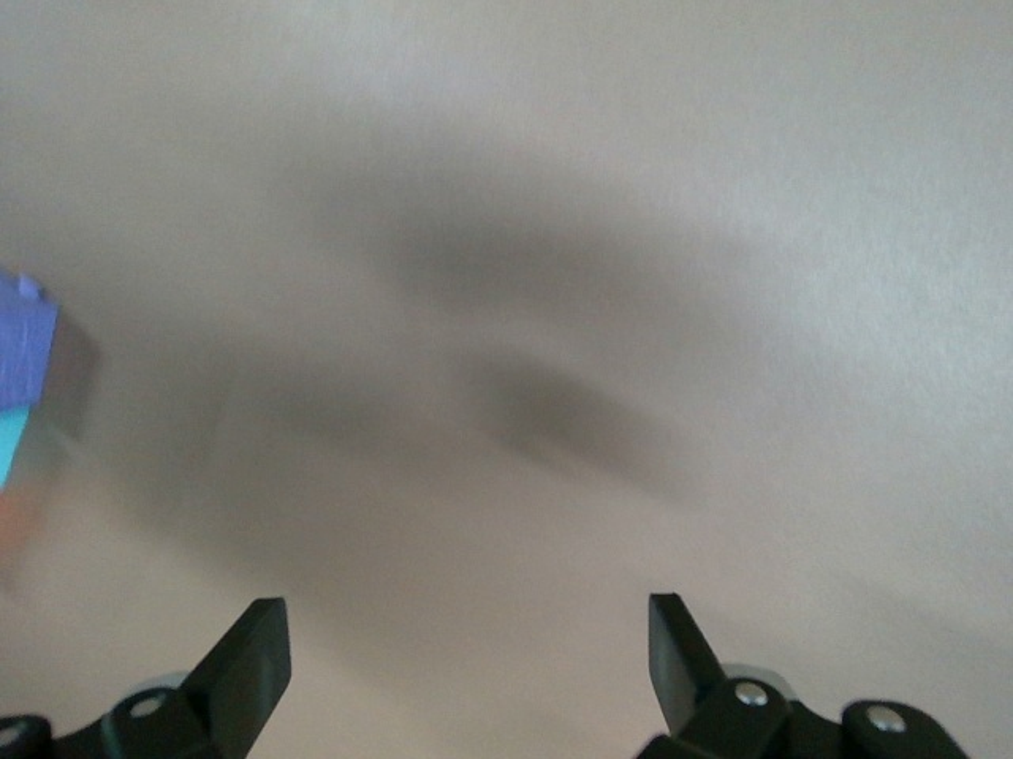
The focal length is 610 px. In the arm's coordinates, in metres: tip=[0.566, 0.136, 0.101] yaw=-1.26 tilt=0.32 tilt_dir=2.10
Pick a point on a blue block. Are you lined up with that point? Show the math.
Blue block: pixel (16, 418)
Going straight down, the gripper lands at: (557, 479)
Error right in the image ≈ -0.304 m
Error up in the image ≈ 0.012 m
Image right, in the arm's axes = (cos(yaw), sin(yaw)) = (cos(-1.26), sin(-1.26)) = (0.306, -0.952)
Image up, in the arm's axes = (-sin(yaw), cos(yaw)) = (0.952, 0.306)
Move = error right × image right + error up × image up = -0.304 × (0.306, -0.952) + 0.012 × (0.952, 0.306) = (-0.082, 0.293) m
Goal = tip + move = (0.566, 0.136) + (-0.082, 0.293) = (0.484, 0.429) m
Distance to move = √((-0.082)² + 0.293²) = 0.304 m
Lined up (within 0.02 m)? 0.304 ≥ 0.02, so no
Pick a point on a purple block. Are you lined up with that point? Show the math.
Purple block: pixel (26, 312)
Going straight down, the gripper lands at: (557, 479)
Error right in the image ≈ -0.263 m
Error up in the image ≈ 0.072 m
Image right, in the arm's axes = (cos(yaw), sin(yaw)) = (cos(-1.26), sin(-1.26)) = (0.306, -0.952)
Image up, in the arm's axes = (-sin(yaw), cos(yaw)) = (0.952, 0.306)
Move = error right × image right + error up × image up = -0.263 × (0.306, -0.952) + 0.072 × (0.952, 0.306) = (-0.012, 0.272) m
Goal = tip + move = (0.566, 0.136) + (-0.012, 0.272) = (0.554, 0.408) m
Distance to move = √((-0.012)² + 0.272²) = 0.272 m
Lined up (within 0.02 m)? 0.272 ≥ 0.02, so no
